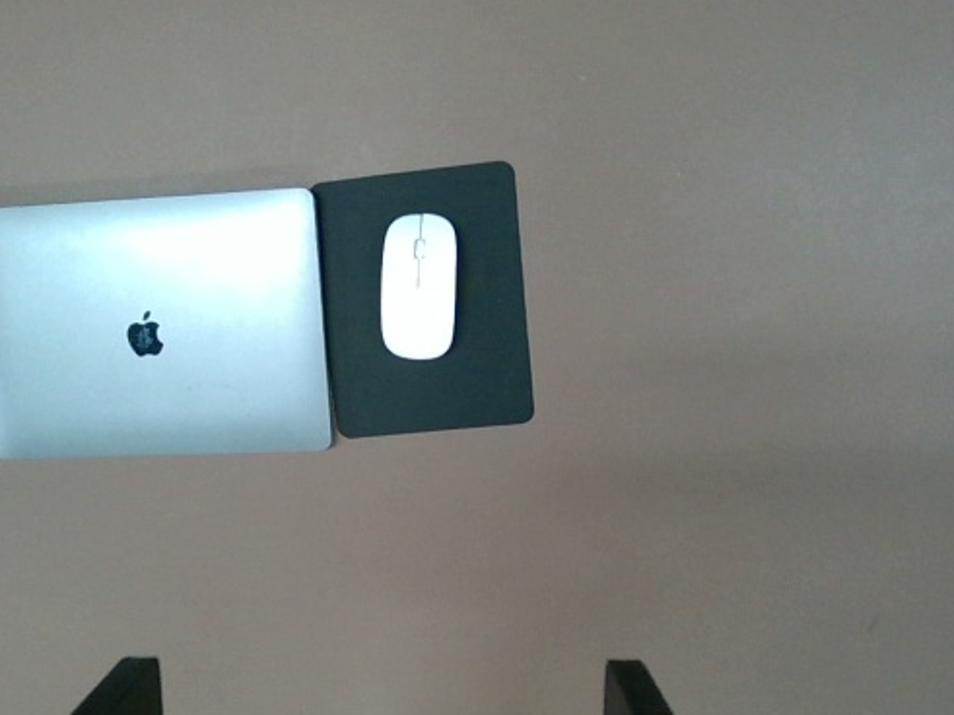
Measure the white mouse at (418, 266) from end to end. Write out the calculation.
Physical size ≈ 11.2 cm
Opposite edges: (418, 214), (418, 358)
Size in pixels = 358 - 214 = 144 px
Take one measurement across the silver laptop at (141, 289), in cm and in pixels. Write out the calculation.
Physical size ≈ 20.8 cm
Opposite edges: (135, 200), (152, 453)
Size in pixels = sqrt((152 - 135)^2 + (453 - 200)^2) = 254 px
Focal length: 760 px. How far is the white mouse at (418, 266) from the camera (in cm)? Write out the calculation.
Depth = focal length * physical size / size in pixels = 760 * 11.2 / 144 = 59.1 cm
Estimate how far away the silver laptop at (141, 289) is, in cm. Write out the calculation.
Depth = focal length * physical size / size in pixels = 760 * 20.8 / 254 = 62.2 cm
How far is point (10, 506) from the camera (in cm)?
66.6
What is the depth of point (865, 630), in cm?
63.1
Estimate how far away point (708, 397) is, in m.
0.605
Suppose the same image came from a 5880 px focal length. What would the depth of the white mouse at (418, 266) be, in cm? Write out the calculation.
Depth = focal length * physical size / size in pixels = 5880 * 11.2 / 144 = 457.3 cm
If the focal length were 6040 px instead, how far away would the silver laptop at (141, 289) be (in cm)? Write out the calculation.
Depth = focal length * physical size / size in pixels = 6040 * 20.8 / 254 = 494.6 cm
